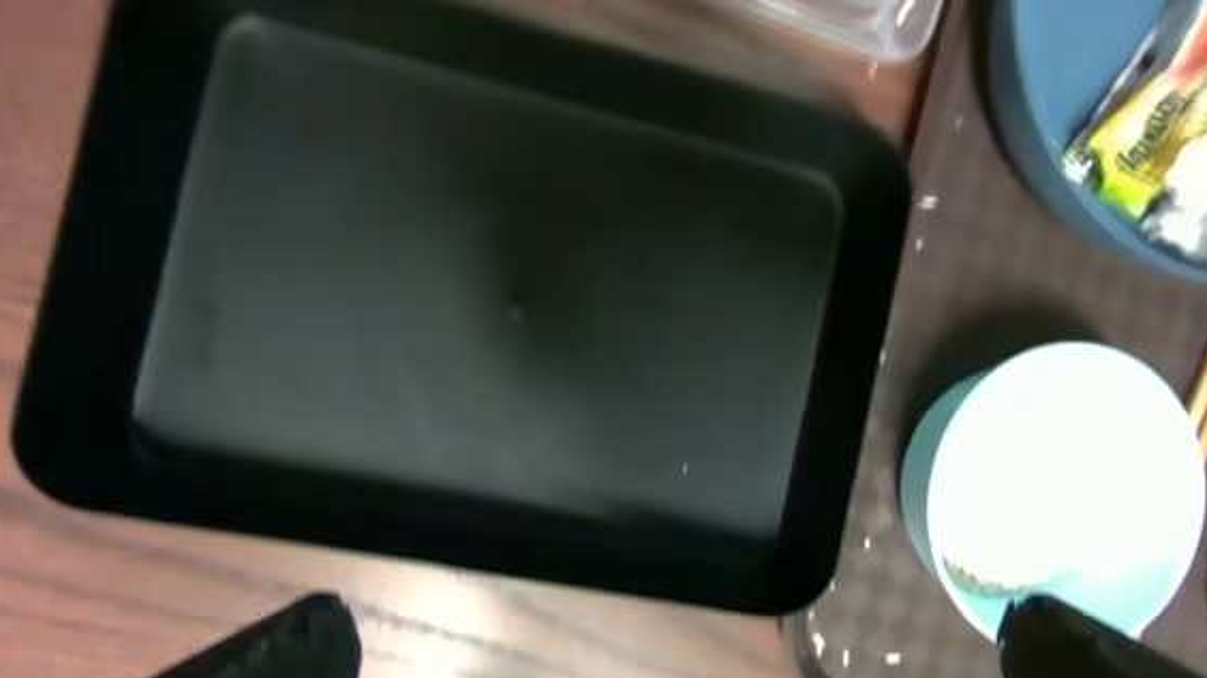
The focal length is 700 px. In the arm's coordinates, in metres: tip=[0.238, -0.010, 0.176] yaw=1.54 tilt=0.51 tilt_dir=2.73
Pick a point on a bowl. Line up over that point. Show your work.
Bowl: pixel (1051, 497)
Going straight down, the gripper lands at: (581, 476)
Gap right in the image ≈ 0.203 m
Gap up in the image ≈ -0.012 m
Image right, in the arm's axes = (cos(yaw), sin(yaw)) = (cos(1.54), sin(1.54)) = (0.031, 1.000)
Image up, in the arm's axes = (-sin(yaw), cos(yaw)) = (-1.000, 0.031)
Move = gap right × image right + gap up × image up = 0.203 × (0.031, 1.000) + (-0.012) × (-1.000, 0.031) = (0.018, 0.203) m
Target = tip + move = (0.238, -0.010) + (0.018, 0.203) = (0.256, 0.193) m
Distance to move = √(0.018² + 0.203²) = 0.204 m
Lined up to begin with (within 0.02 m)? 0.204 ≥ 0.02, so no
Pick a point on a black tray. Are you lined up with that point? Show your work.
Black tray: pixel (501, 321)
Going straight down, the gripper lands at: (581, 476)
Gap right in the image ≈ -0.032 m
Gap up in the image ≈ 0.060 m
Image right, in the arm's axes = (cos(yaw), sin(yaw)) = (cos(1.54), sin(1.54)) = (0.031, 1.000)
Image up, in the arm's axes = (-sin(yaw), cos(yaw)) = (-1.000, 0.031)
Move = gap right × image right + gap up × image up = -0.032 × (0.031, 1.000) + 0.060 × (-1.000, 0.031) = (-0.061, -0.030) m
Target = tip + move = (0.238, -0.010) + (-0.061, -0.030) = (0.177, -0.040) m
Distance to move = √((-0.061)² + (-0.030)²) = 0.068 m
Lined up (within 0.02 m)? 0.068 ≥ 0.02, so no
